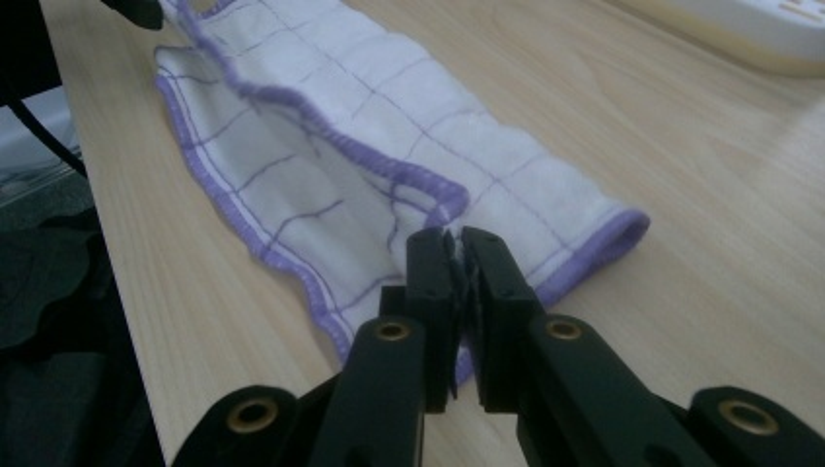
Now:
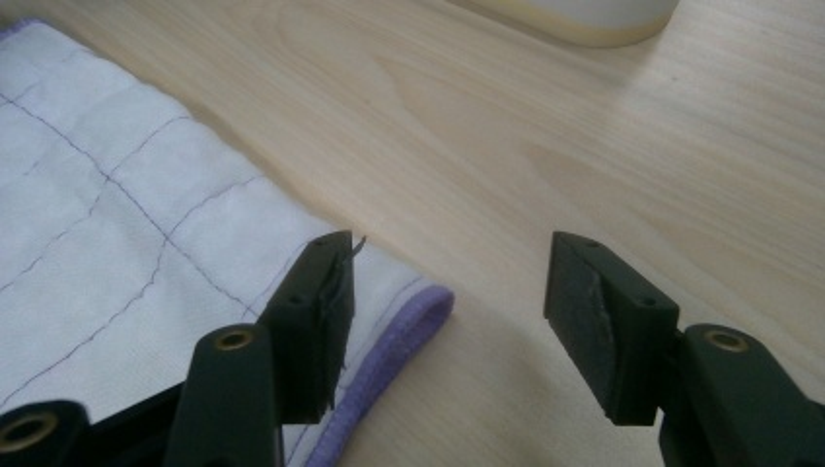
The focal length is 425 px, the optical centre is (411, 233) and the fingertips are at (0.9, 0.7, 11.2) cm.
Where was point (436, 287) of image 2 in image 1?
[635, 210]
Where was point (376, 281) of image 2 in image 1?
[586, 203]
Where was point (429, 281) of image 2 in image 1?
[628, 206]
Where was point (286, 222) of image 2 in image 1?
[523, 140]
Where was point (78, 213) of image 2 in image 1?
[345, 114]
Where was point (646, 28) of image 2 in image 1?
out of view
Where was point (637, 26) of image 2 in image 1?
out of view
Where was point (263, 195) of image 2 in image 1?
[496, 123]
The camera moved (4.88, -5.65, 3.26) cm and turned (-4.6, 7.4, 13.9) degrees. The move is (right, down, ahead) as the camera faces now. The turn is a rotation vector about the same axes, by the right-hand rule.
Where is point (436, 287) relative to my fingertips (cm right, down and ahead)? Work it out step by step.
In image 1: (635, 210)
Lens distortion: small
Corrected for the turn = (635, 210) rotated by (4.6, -7.4, -13.9) degrees = (556, 133)
Shift in y = 133 - 287 = -154 px
Pixels from centre = 133 - 233 = -100 px
Depth = (focal length * move down - pixels from centre * move ahead) / shift = (425 * (-5.65) - (-100) * 3.26) / (-154) = (-2401.25 - (-326)) / (-154) = -2075.25 / (-154) = 13.5 cm
Right of the camera = (x - centre x) * depth / focal length = (436 - 411) * 13.5 / 425 = 0.8 cm
Down from the camera = (y - centre y) * depth / focal length = (287 - 233) * 13.5 / 425 = 1.7 cm
From the fingertips = (right, down, depth) - fingertips = (0.8, 1.7, 13.5) - (0.9, 0.7, 11.2) = (-0.1, 1.0, 2.3) cm
Would the fingertips close on that exact spot? no
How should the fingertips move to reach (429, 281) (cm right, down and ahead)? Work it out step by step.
In image 1: (628, 206)
Lens distortion: small
Corrected for the turn = (628, 206) rotated by (4.6, -7.4, -13.9) degrees = (549, 131)
Shift in y = 131 - 281 = -150 px
Pixels from centre = 131 - 233 = -102 px
Depth = (focal length * move down - pixels from centre * move ahead) / shift = (425 * (-5.65) - (-102) * 3.26) / (-150) = (-2401.25 - (-332.52)) / (-150) = -2068.73 / (-150) = 13.8 cm
Right of the camera = (x - centre x) * depth / focal length = (429 - 411) * 13.8 / 425 = 0.6 cm
Down from the camera = (y - centre y) * depth / focal length = (281 - 233) * 13.8 / 425 = 1.6 cm
From the fingertips = (right, down, depth) - fingertips = (0.6, 1.6, 13.8) - (0.9, 0.7, 11.2) = (-0.3, 0.9, 2.6) cm
Would the fingertips close on that exact spot? no
